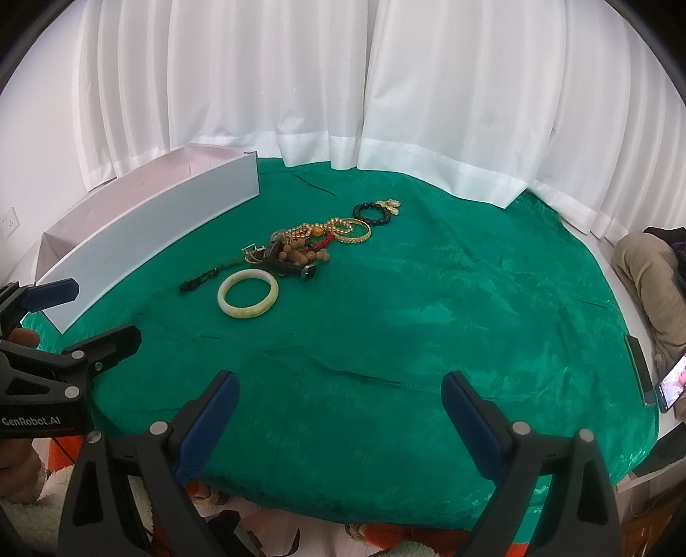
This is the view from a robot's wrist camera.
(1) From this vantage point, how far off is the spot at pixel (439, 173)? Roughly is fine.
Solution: Close to 23 inches.
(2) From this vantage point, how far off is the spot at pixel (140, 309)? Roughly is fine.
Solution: Close to 11 inches.
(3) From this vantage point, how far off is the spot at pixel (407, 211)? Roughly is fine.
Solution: Close to 19 inches.
